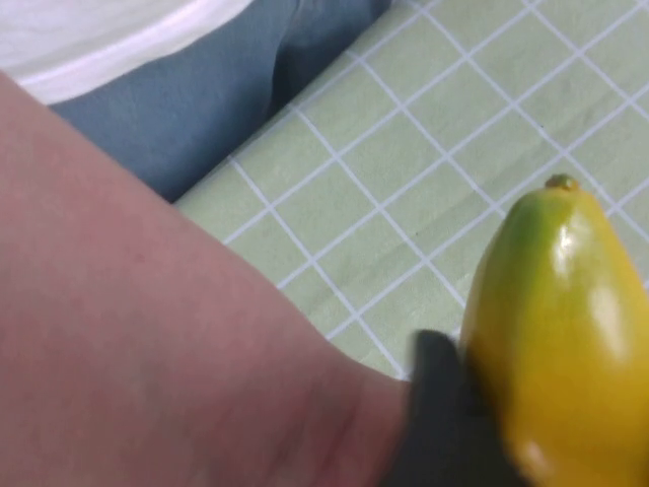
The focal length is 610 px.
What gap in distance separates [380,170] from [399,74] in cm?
6.6

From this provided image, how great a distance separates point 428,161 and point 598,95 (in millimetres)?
106

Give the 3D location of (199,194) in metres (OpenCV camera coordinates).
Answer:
(-0.075, -0.039, 0.381)

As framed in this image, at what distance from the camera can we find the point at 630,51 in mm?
368

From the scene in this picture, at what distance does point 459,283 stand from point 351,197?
81 millimetres

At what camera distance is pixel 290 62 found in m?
0.40

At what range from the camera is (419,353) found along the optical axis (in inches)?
3.99

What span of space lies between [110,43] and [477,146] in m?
0.21

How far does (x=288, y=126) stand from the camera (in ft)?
1.26

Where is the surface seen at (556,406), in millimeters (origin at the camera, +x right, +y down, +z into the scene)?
(33, 21, 86)

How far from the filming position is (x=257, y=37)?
1.223ft

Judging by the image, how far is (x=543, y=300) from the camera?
84mm

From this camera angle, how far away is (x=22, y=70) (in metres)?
0.31

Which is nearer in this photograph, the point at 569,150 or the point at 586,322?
the point at 586,322

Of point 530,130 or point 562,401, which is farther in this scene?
point 530,130

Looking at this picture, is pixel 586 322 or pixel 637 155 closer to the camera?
pixel 586 322

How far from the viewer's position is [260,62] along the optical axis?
0.38m

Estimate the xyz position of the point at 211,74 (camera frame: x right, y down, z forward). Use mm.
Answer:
(-65, -108, 367)

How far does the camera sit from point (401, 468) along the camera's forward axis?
0.07 meters

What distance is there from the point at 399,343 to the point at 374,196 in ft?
0.29
